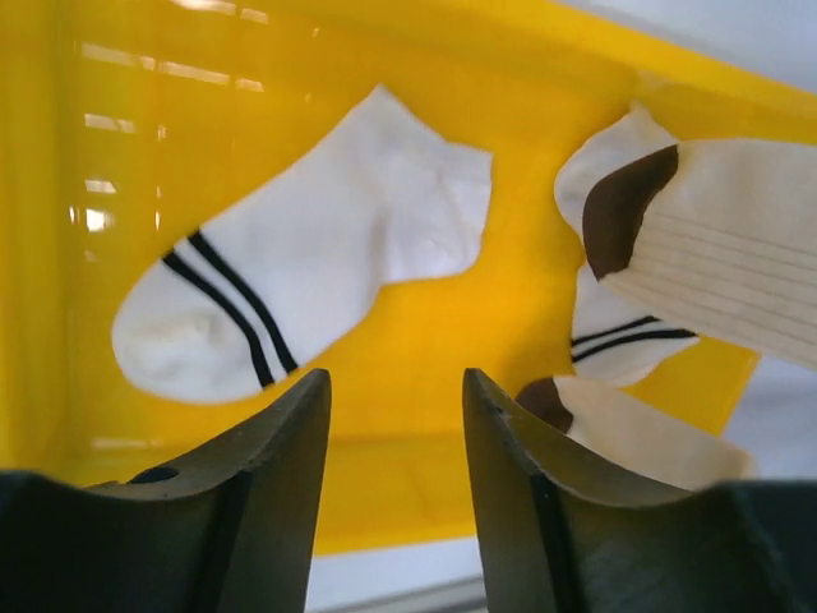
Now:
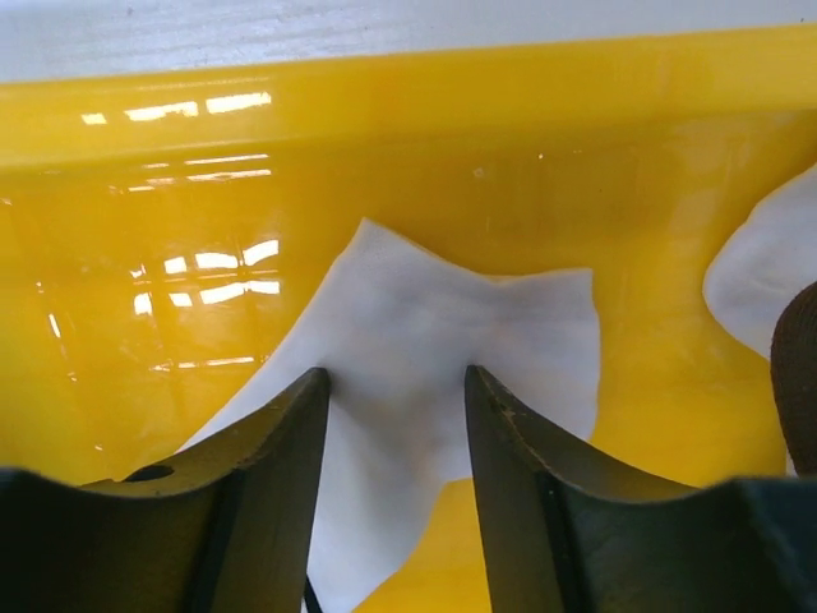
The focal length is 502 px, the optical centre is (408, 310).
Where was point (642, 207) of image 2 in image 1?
[532, 125]
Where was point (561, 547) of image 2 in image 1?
on the gripper
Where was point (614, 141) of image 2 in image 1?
[527, 79]
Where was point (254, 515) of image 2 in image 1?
on the gripper
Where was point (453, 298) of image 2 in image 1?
[423, 147]
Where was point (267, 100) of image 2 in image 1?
out of view
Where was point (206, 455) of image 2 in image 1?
on the gripper
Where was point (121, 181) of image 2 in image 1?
out of view
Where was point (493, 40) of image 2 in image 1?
out of view
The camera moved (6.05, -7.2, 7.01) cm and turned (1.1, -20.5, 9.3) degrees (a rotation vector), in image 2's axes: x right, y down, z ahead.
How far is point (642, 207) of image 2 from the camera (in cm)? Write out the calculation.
In image 1: (532, 125)
Lens distortion: small
With the camera's turn undone = (532, 125) rotated by (-1.1, 20.5, -9.3) degrees = (709, 71)
Shift in y = 71 − 207 = -136 px
Pixels from centre = 71 − 310 = -239 px
Depth = (focal length × move down − pixels from centre × move ahead) ÷ shift = (502 × (-7.2) − (-239) × 7.01) ÷ (-136) = (-3614.4 − (-1675.39)) ÷ (-136) = -1939.01 ÷ (-136) = 14.3 cm
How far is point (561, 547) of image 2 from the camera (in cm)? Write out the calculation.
In image 1: it moves with the camera, so can't triangulate
Estimated depth ≈ 5.9 cm
